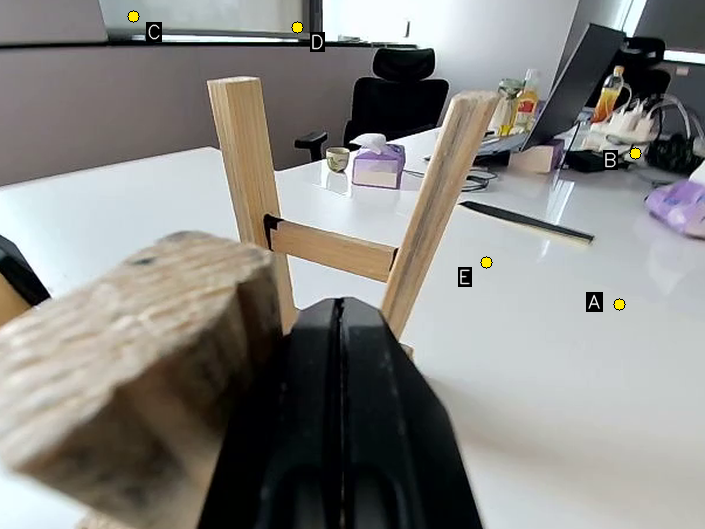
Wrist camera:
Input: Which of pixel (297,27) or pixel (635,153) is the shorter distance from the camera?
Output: pixel (635,153)
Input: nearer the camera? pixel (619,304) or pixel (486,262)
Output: pixel (619,304)
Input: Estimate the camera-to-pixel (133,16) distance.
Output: 127.5 centimetres
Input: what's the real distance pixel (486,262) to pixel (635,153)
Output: 78.2 centimetres
